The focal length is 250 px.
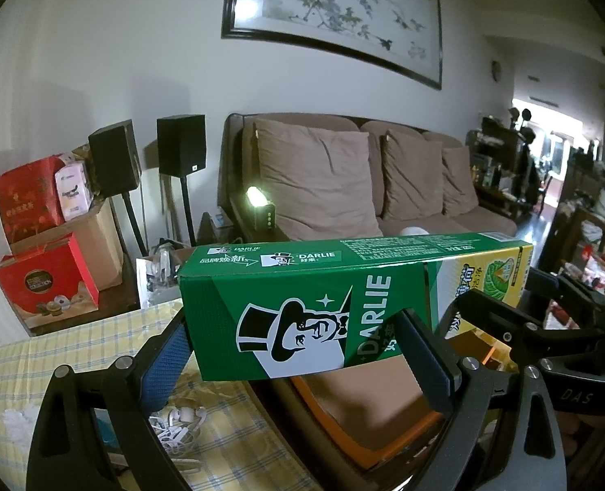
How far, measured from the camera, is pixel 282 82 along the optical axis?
100.7 centimetres

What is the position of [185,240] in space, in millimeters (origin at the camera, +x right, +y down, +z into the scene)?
(-564, -21, 1128)

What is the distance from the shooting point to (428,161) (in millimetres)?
1291

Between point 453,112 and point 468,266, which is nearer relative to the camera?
point 468,266

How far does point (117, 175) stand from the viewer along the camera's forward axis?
60.6 cm

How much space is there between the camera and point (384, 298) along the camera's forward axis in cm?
10.7

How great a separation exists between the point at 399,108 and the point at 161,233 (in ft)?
5.274

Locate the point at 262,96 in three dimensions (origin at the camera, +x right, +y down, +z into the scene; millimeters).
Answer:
(-182, -684, 997)

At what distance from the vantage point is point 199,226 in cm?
114.1

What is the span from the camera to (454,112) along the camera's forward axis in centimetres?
171.8

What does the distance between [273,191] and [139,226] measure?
65.3 centimetres

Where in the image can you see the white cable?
(176, 426)

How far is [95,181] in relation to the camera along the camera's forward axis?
613 mm

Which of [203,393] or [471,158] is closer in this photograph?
[203,393]

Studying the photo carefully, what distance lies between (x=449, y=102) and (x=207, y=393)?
2.416 m

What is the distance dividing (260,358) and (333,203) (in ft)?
3.015

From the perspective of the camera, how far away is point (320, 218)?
94.8 cm

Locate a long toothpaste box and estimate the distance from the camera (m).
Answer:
(339,300), 0.102 m

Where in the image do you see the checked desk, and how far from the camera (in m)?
(233,446), 0.211 m
